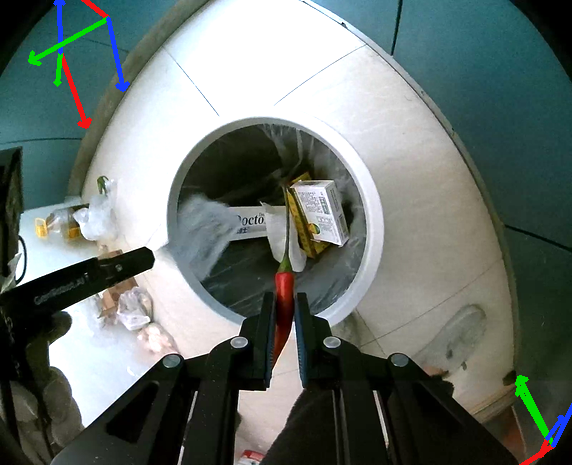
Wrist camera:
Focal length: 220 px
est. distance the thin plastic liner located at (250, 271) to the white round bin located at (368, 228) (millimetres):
196
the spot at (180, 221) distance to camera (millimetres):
245
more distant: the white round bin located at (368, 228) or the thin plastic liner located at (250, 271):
thin plastic liner
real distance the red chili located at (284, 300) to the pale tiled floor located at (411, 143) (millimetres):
377
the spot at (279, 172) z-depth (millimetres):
360
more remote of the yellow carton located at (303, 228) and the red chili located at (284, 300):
yellow carton
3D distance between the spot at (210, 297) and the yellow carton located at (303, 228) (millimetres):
155
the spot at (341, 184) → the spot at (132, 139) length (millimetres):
720
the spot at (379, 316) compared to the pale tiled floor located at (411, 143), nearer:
pale tiled floor located at (411, 143)
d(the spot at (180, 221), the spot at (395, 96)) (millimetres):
421
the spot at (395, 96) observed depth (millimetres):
312
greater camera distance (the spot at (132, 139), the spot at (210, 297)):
spot at (132, 139)
